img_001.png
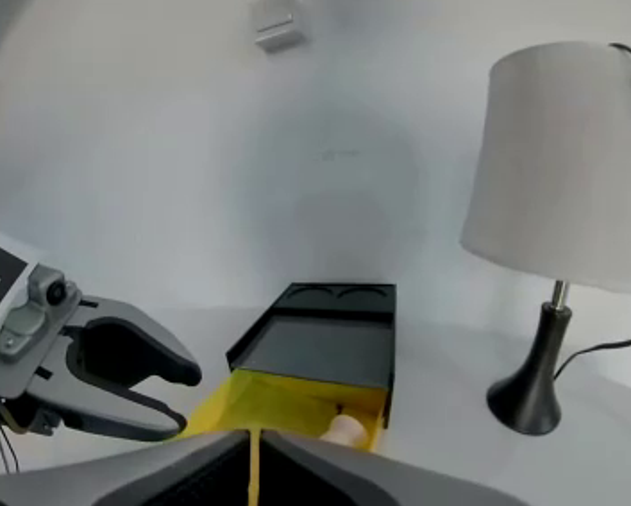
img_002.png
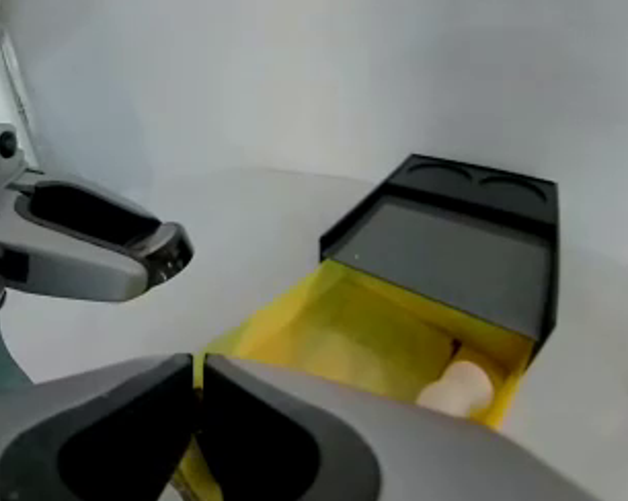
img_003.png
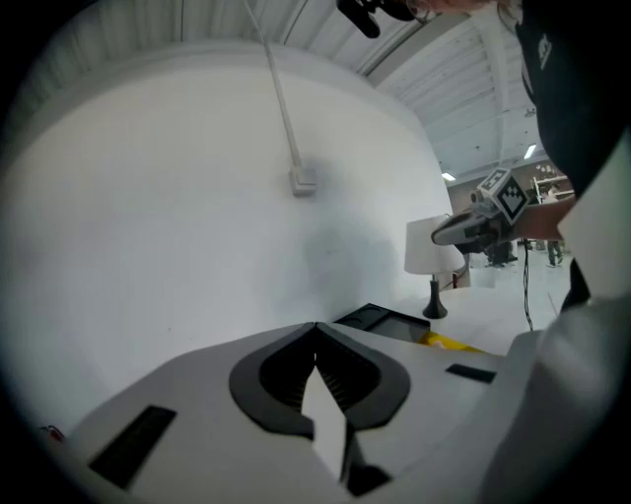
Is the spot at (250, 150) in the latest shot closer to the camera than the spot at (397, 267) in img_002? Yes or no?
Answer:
No.
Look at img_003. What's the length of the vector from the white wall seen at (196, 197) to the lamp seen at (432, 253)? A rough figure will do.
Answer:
73 cm.
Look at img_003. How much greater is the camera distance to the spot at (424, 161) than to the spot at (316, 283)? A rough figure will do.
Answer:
61 cm.
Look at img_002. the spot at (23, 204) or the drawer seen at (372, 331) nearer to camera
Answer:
The spot at (23, 204).
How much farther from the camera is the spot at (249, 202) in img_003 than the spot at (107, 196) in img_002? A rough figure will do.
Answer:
26 cm.
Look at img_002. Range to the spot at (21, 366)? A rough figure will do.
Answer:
24 cm.
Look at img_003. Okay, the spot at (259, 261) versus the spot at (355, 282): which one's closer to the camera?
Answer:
The spot at (259, 261).
